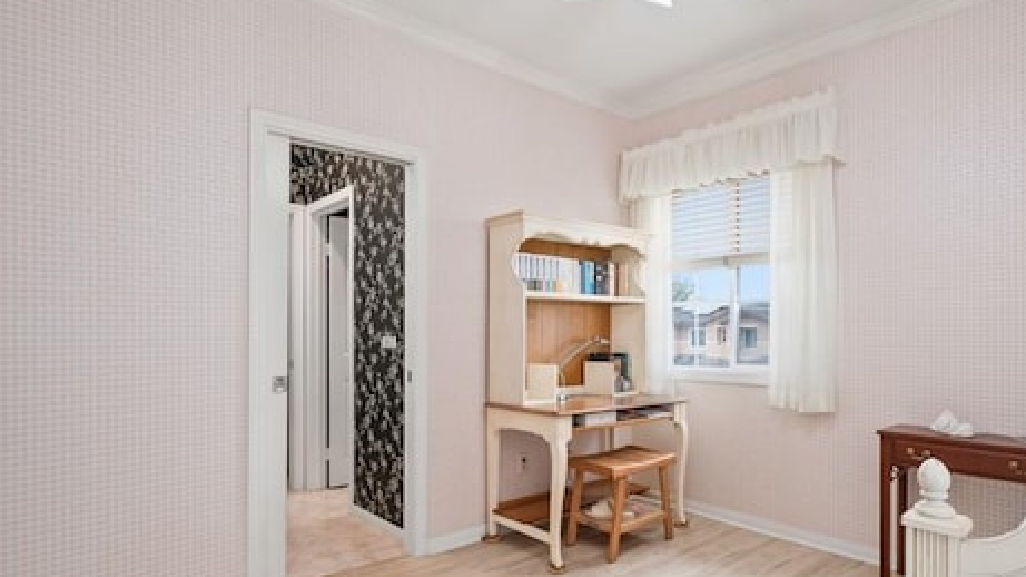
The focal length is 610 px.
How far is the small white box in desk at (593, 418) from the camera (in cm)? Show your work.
Endpoints: (574, 422), (617, 416)
Actual span ~ 22.6 cm
Span in pixels = sqrt((617 - 574)**2 + (422 - 416)**2) = 43 px
Distance from the camera = focal length * actual span / span in pixels = 610 * 22.6 / 43 = 320.6 cm
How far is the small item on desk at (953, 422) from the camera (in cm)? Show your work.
Endpoints: (938, 414), (973, 435)
Actual span ~ 17.9 cm
Span in pixels = sqrt((973 - 938)**2 + (435 - 414)**2) = 41 px
Distance from the camera = focal length * actual span / span in pixels = 610 * 17.9 / 41 = 266.3 cm
